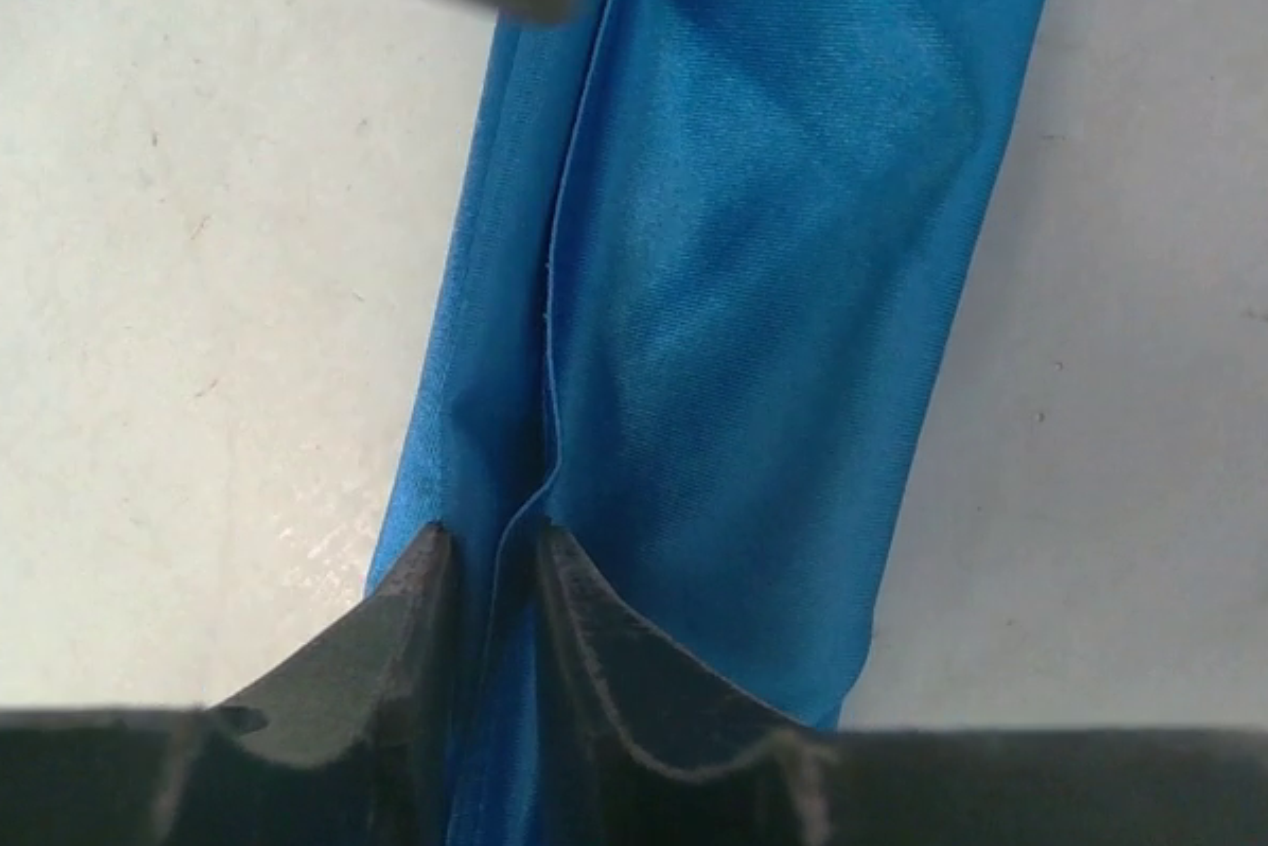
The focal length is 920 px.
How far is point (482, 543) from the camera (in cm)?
14.2
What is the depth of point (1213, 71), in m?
0.133
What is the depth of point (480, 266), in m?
0.140
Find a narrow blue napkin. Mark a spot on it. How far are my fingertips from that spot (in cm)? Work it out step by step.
Where the fingertips would meet: at (491, 543), depth ~ 14.9 cm
Narrow blue napkin: at (741, 132), depth ~ 14.1 cm
Forward = object depth - fingertip depth = 14.1 - 14.9 = -0.8 cm
Right of the fingertips ~ 3.9 cm
Down from the fingertips ~ -6.4 cm
Total distance = sqrt(forward**2 + right**2 + down**2) = sqrt((-0.8)**2 + 3.9**2 + (-6.4)**2) = 7.5 cm
